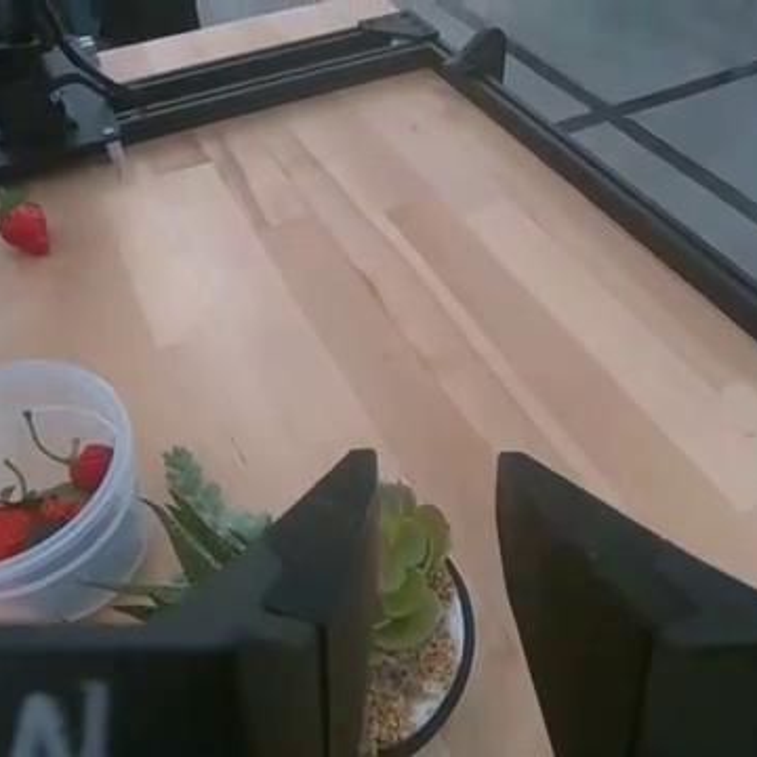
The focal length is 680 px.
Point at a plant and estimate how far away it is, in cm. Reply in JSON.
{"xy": [413, 524], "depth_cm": 26.0}
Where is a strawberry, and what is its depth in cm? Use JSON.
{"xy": [19, 228], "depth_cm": 47.7}
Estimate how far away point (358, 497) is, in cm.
8.4
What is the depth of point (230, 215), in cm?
51.8
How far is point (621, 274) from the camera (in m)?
0.47
